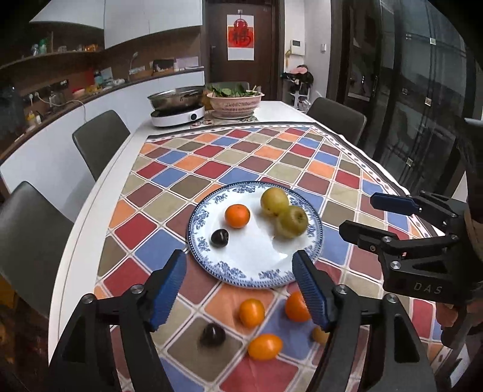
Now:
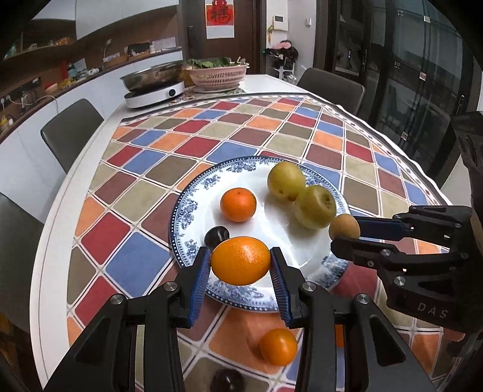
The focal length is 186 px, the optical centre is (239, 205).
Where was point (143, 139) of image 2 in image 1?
[167, 158]
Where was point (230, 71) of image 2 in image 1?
[245, 101]
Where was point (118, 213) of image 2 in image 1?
[147, 214]
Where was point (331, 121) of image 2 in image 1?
[328, 151]
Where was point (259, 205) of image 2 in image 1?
[252, 217]
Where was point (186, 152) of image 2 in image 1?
[203, 173]
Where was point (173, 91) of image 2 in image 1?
[194, 115]
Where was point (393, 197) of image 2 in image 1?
[371, 219]
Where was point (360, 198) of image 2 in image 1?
[337, 218]
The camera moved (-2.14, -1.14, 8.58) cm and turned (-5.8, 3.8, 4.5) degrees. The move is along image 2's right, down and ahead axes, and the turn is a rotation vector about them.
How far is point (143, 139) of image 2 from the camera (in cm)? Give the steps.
Match in image 1: (167, 158)
Lens distortion: too large to triangulate
Estimated depth: about 37.2 cm
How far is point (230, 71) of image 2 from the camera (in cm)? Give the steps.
Match in image 1: (245, 101)
Lens distortion: too large to triangulate
Estimated depth: about 52.1 cm
